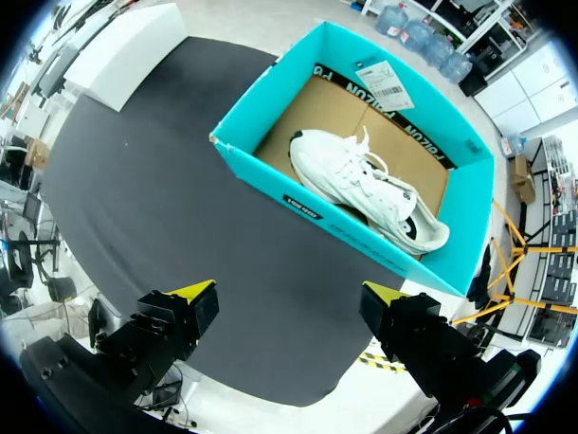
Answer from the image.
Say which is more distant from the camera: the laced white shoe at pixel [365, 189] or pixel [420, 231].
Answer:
Pixel [420, 231] is further away.
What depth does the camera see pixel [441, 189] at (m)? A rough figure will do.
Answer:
It's about 0.36 meters away.
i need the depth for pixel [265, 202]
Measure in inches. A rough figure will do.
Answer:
Around 13 inches.
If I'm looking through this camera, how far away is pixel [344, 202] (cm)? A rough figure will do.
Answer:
Its depth is about 29 centimeters.
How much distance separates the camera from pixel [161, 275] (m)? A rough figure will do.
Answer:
About 0.32 meters.
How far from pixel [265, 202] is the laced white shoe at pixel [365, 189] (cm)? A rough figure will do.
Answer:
Best guess: 17 centimeters.
